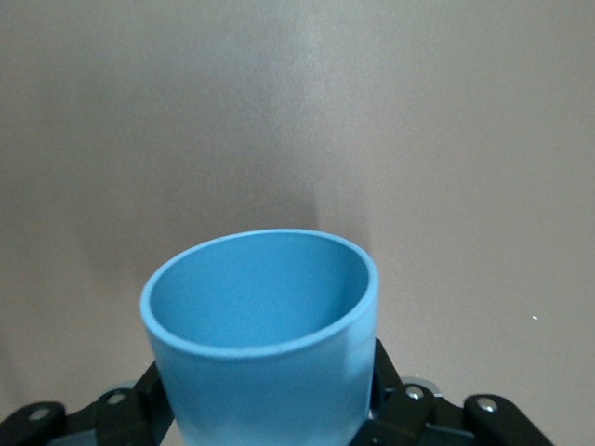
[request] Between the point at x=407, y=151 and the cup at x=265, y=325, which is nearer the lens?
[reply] the cup at x=265, y=325
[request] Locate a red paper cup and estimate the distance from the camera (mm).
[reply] not in view
